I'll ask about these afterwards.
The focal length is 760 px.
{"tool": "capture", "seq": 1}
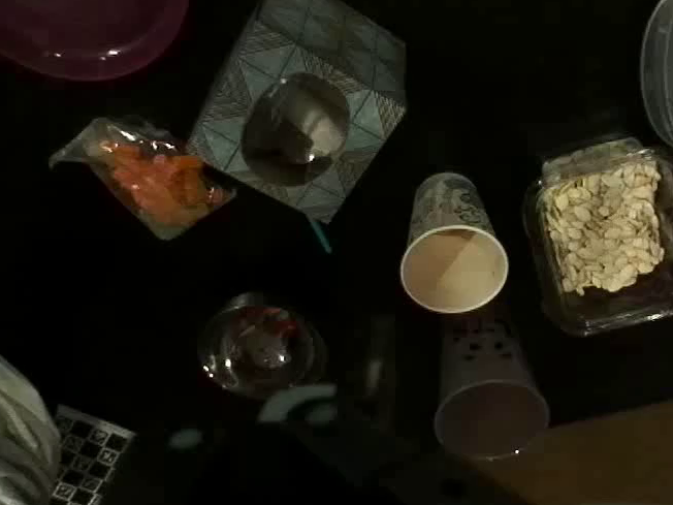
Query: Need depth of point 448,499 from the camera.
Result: 3.5 in
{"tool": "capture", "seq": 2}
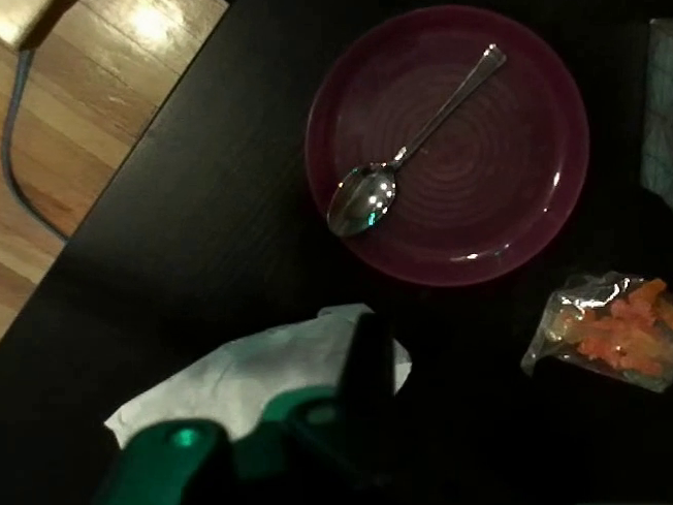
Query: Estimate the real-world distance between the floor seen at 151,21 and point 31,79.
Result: 8.4 in
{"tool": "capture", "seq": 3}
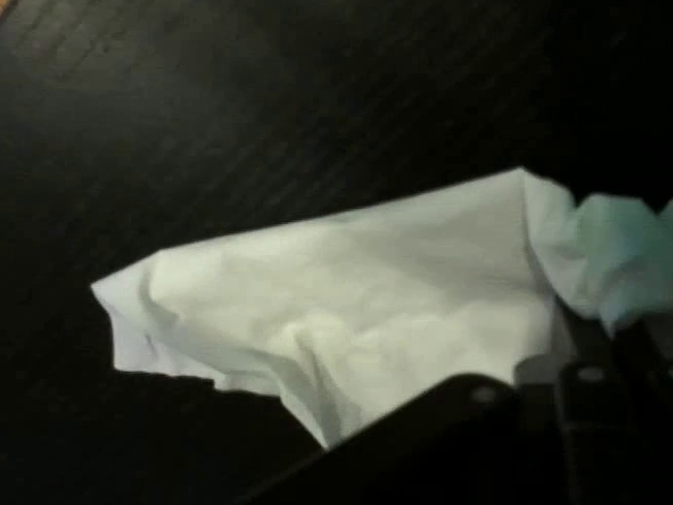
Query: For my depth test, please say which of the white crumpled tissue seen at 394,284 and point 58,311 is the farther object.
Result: point 58,311
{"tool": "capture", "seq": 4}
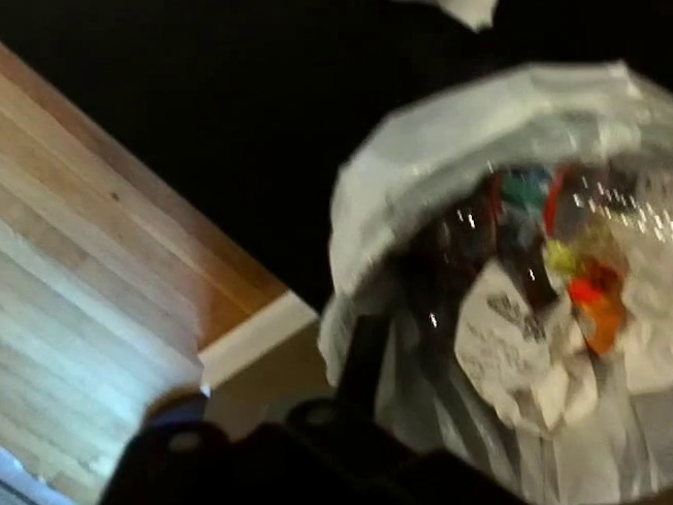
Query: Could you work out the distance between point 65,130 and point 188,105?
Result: 36.8 in
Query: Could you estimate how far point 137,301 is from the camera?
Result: 67.0 in
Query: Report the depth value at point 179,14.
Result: 23.3 in
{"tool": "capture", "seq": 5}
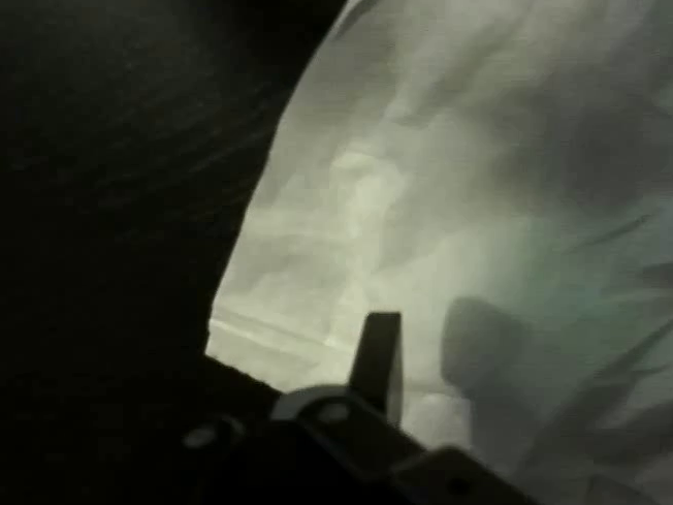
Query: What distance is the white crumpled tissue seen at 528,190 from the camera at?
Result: 6.6 in
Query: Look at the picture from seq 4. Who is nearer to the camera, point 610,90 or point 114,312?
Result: point 610,90
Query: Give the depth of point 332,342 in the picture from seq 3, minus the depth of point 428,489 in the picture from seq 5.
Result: 3.7 in
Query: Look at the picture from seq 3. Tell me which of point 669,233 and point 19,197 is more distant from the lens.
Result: point 19,197
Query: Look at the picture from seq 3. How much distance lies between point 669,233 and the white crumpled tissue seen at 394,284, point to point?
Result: 2.5 in
